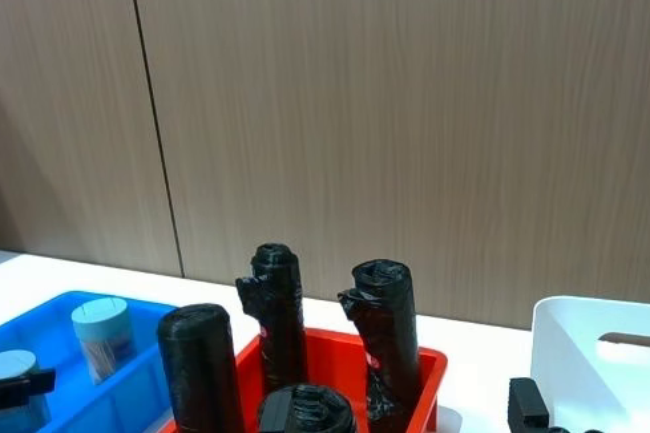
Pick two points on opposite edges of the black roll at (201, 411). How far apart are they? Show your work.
True size ~ 4.1 cm
Edge pixels: (175, 415), (239, 406)
Size in the image = sqrt((239 - 175)**2 + (415 - 406)**2) = 65 px
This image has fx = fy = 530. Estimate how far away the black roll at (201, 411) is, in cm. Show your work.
Depth = focal length * true size / size in the image = 530 * 4.1 / 65 = 33.4 cm
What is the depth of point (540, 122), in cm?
54.1
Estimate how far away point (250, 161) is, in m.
0.66
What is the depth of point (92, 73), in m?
0.69
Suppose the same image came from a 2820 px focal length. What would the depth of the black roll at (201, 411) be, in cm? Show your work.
Depth = focal length * true size / size in the image = 2820 * 4.1 / 65 = 177.9 cm
